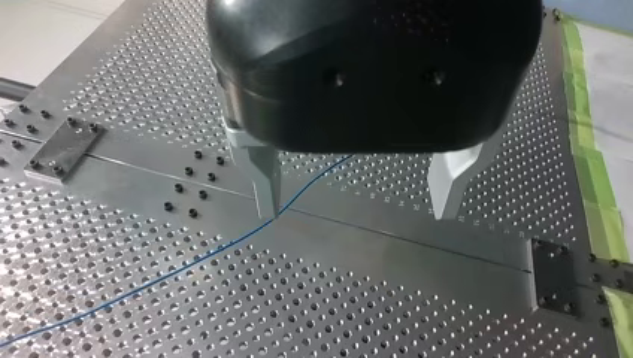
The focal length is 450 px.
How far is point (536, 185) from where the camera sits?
2.145 feet

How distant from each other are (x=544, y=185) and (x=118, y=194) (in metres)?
0.57

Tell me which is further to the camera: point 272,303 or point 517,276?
point 517,276

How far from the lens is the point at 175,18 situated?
2.575ft

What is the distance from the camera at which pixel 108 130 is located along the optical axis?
60.5cm

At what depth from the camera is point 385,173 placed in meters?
0.63

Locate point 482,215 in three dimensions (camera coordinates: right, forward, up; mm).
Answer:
(215, 605, -30)

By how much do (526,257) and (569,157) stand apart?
0.745ft

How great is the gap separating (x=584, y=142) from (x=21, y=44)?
1916 mm

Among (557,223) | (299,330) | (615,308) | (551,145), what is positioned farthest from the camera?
(551,145)

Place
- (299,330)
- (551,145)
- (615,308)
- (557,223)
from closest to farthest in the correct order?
1. (299,330)
2. (615,308)
3. (557,223)
4. (551,145)

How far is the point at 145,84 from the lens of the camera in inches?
26.42

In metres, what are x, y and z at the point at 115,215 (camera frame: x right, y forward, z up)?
(-0.237, 0.525, -0.026)

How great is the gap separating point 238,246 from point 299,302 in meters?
0.10

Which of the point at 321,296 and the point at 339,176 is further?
the point at 339,176

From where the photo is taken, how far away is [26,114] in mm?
600

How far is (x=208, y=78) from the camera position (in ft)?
2.30

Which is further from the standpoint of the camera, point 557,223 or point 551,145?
point 551,145

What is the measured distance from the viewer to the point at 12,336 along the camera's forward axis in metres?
0.43

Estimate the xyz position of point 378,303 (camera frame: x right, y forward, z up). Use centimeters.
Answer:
(6.3, 50.2, -12.2)

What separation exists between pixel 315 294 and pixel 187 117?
320 mm

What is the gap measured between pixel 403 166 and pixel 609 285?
0.29 m

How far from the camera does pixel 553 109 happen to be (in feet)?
2.54
